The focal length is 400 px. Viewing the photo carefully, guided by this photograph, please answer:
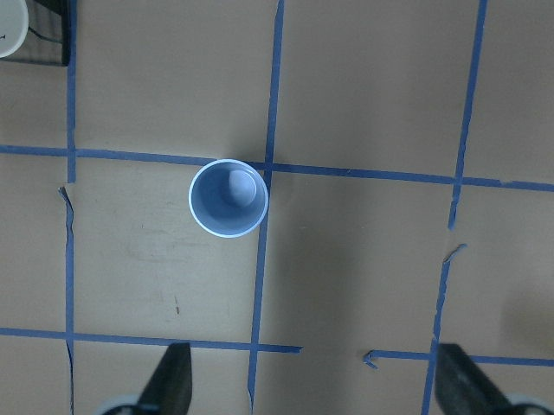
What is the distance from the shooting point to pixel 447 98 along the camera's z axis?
49.0 centimetres

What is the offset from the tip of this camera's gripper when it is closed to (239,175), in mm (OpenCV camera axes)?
(-62, -99, 333)

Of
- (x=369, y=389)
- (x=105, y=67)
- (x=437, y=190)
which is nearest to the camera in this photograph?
(x=105, y=67)

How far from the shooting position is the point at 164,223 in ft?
1.645

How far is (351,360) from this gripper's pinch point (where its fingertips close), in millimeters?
410

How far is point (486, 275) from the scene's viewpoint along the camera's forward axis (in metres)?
0.523

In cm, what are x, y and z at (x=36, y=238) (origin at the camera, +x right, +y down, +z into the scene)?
(-30.2, 3.6, 49.8)

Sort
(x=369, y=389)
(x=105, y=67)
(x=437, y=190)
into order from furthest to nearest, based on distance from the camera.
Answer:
(x=369, y=389) → (x=437, y=190) → (x=105, y=67)

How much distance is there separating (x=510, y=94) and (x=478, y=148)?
74 mm

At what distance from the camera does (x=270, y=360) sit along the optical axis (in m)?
0.531

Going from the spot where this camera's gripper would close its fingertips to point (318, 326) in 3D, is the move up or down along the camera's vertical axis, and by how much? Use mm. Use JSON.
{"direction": "down", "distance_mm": 96}

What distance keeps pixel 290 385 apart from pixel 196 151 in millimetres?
331

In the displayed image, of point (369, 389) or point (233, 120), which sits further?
point (369, 389)

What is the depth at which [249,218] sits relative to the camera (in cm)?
44.9

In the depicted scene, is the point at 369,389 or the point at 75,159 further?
the point at 369,389

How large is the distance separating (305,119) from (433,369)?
37.3 cm

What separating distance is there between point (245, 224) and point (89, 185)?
21.0cm

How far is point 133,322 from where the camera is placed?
518 mm

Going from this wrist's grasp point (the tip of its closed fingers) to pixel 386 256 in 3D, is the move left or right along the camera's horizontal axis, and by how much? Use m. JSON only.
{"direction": "right", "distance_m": 0.125}

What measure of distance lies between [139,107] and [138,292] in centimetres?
23.1

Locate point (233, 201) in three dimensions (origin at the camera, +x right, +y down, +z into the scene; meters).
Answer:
(-0.057, -0.009, 0.499)

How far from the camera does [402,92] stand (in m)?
0.487

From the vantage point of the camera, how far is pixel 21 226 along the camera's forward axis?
1.626ft

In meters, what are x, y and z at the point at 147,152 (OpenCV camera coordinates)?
(-0.160, -0.069, 0.488)

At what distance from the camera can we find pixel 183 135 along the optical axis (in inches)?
19.16

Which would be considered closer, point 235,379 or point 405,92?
point 405,92

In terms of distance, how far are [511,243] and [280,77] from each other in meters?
0.363
